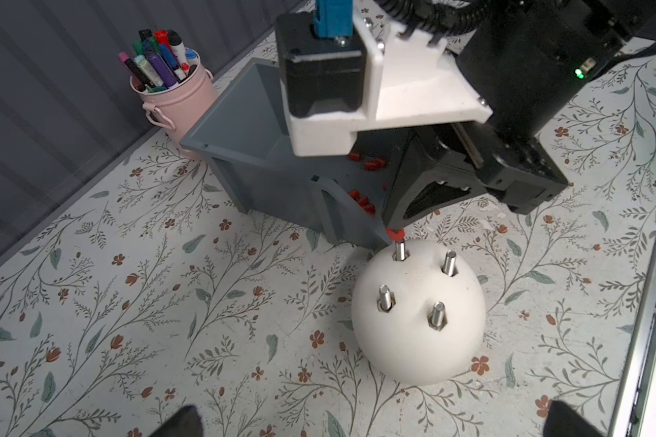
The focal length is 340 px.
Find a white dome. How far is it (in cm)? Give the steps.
Pixel: (418, 340)
Edges: (351, 306), (486, 318)
Span in pixels = sqrt((486 - 351)^2 + (318 - 306)^2) = 136 px
Actual span: about 11.1 cm
Distance = focal length * actual span / span in pixels = 340 * 11.1 / 136 = 27.8 cm
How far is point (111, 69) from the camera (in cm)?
50.7
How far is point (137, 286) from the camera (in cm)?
42.7
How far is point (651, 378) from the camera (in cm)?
31.9
